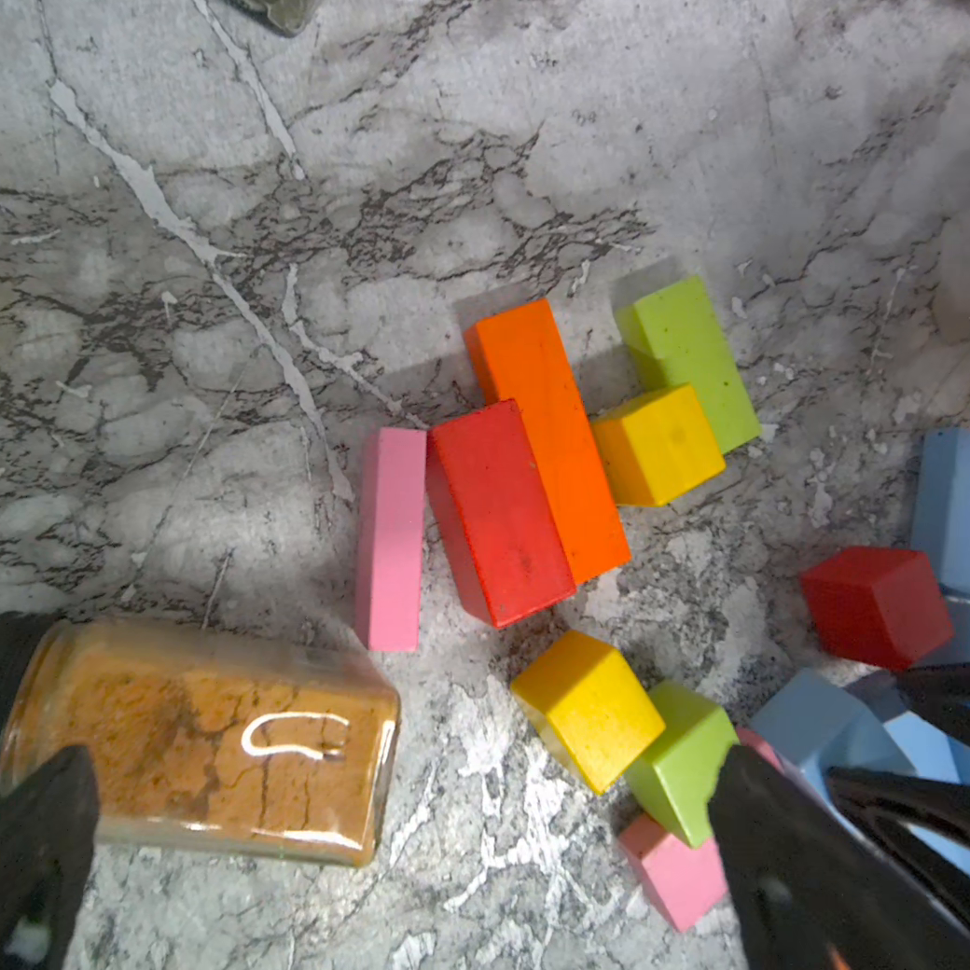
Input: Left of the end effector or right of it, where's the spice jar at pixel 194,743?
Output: Confirmed: left.
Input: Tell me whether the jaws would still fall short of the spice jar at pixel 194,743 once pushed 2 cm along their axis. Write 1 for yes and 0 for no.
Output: 1
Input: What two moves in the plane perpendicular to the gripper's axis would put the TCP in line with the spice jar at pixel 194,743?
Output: The gripper should go 4.7 cm left and 4.4 cm down.
